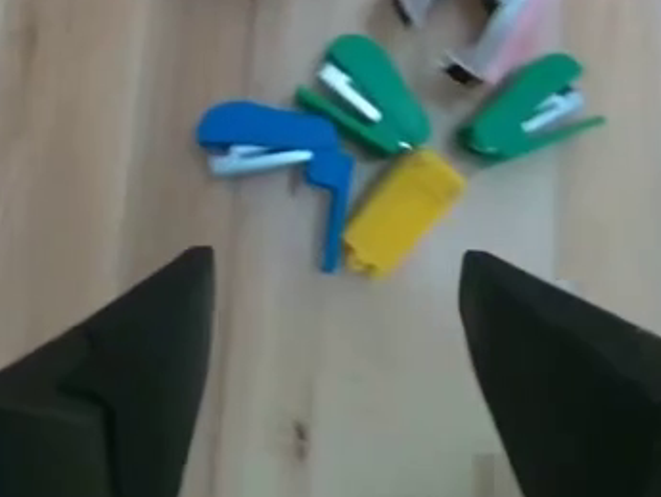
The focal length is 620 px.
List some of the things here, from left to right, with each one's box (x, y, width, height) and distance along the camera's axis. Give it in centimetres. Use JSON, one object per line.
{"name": "blue mini stapler", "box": [195, 102, 158, 170], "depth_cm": 17.4}
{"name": "green mini stapler", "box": [295, 35, 136, 122], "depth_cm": 17.9}
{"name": "yellow mini stapler", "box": [343, 150, 123, 128], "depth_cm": 16.9}
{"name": "green mini stapler", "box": [460, 54, 144, 109], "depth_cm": 17.9}

